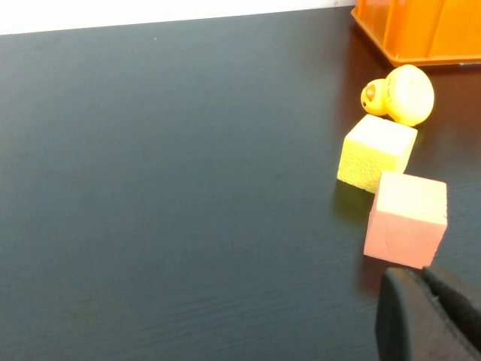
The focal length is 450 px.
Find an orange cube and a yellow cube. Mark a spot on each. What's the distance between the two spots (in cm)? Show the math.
Orange cube: at (408, 218), depth ≈ 22.4 cm
Yellow cube: at (378, 144), depth ≈ 26.9 cm
Gap across the image ≈ 4.0 cm
Depth gap = 26.9 − 22.4 = 4.5 cm
Distance = √(gap across the image² + depth gap²) = √(4.0² + 4.5²) = 6.0 cm
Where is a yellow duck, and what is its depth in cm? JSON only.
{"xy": [403, 95], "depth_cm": 32.0}
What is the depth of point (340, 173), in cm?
29.2
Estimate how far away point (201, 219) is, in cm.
27.0
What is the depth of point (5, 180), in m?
0.30
